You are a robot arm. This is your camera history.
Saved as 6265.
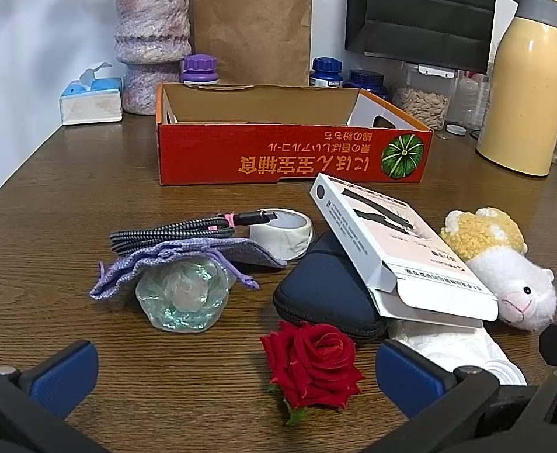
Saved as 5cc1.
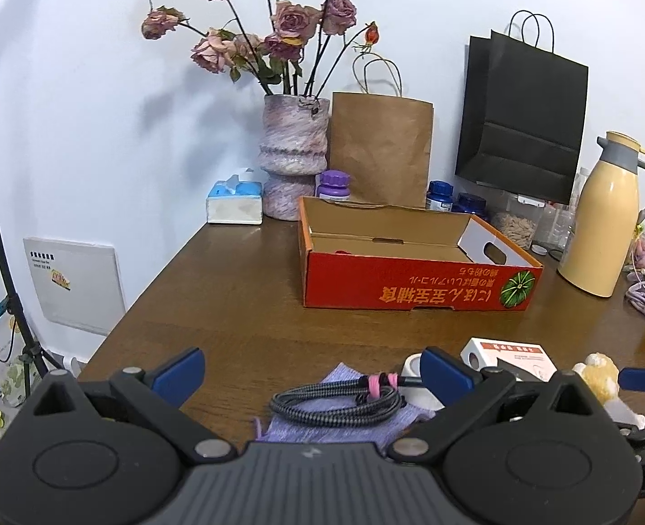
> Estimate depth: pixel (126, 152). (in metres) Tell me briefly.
0.697 m.
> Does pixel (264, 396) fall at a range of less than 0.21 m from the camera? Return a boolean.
False
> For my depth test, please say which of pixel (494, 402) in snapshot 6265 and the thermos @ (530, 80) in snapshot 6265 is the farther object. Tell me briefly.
The more distant is the thermos @ (530, 80) in snapshot 6265.
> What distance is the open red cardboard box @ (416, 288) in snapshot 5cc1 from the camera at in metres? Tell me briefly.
It's about 0.382 m away.
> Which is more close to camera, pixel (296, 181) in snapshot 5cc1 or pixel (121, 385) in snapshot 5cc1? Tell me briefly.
I'd say pixel (121, 385) in snapshot 5cc1.
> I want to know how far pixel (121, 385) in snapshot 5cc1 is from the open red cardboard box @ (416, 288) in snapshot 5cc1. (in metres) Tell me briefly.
0.346 m
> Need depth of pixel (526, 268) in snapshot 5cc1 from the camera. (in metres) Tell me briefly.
Roughly 0.386 m from the viewpoint.
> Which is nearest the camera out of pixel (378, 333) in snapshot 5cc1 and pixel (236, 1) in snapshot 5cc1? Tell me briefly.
Pixel (378, 333) in snapshot 5cc1 is nearer the lens.
